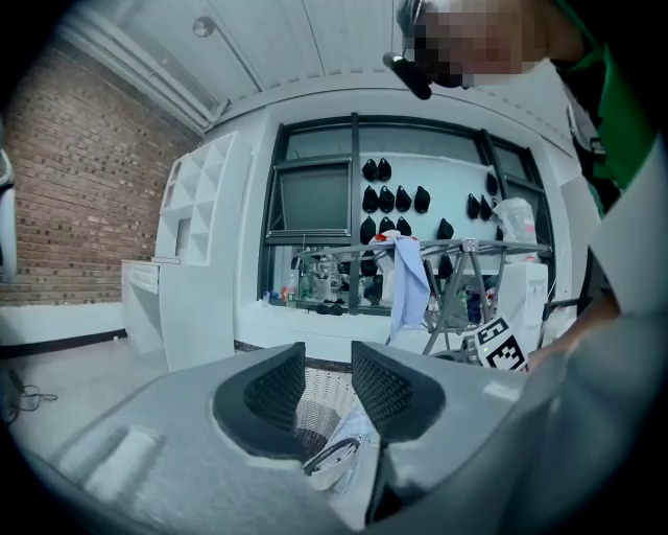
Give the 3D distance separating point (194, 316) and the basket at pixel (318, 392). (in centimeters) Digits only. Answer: 89
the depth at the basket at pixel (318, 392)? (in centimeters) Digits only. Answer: 48
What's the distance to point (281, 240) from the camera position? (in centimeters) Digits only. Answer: 150
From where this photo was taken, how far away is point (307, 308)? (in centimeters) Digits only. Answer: 143
